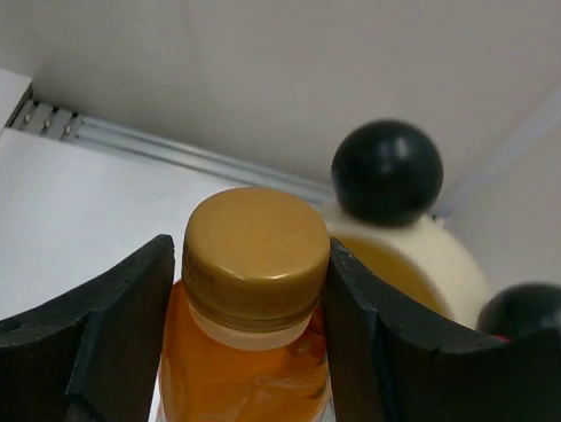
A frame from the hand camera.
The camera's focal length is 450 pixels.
From the lens, the spot at pixel (12,289) is about 50.7 centimeters away.
Of the spot at pixel (316,259) and the spot at pixel (46,164), the one with the larger depth is the spot at pixel (46,164).
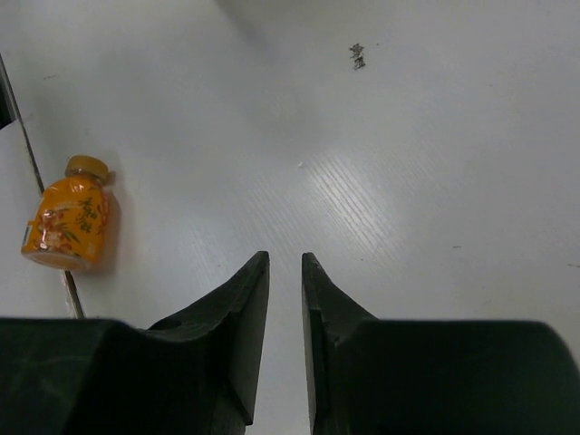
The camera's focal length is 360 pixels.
From the lens, the spot at pixel (470,275) is about 27.3 centimeters away.
Of the spot at pixel (62,188) and the spot at pixel (527,316), the one with the larger depth is the spot at pixel (62,188).
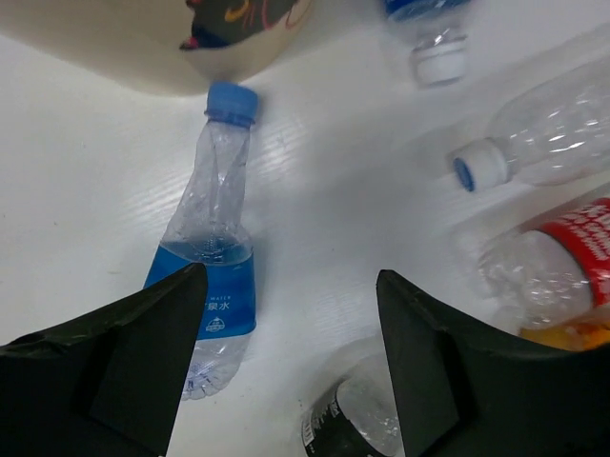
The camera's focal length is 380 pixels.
From the lens, the spot at pixel (225,299) is about 24.5 centimeters away.
Of the spot at pixel (108,137) and the spot at pixel (30,29), the one with the larger depth is the spot at pixel (108,137).
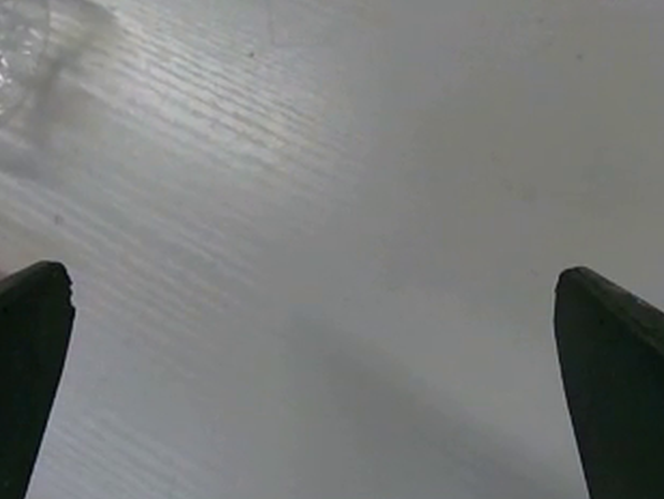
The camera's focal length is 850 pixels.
From the lens, the spot at pixel (561,442) is about 26.3 centimeters away.
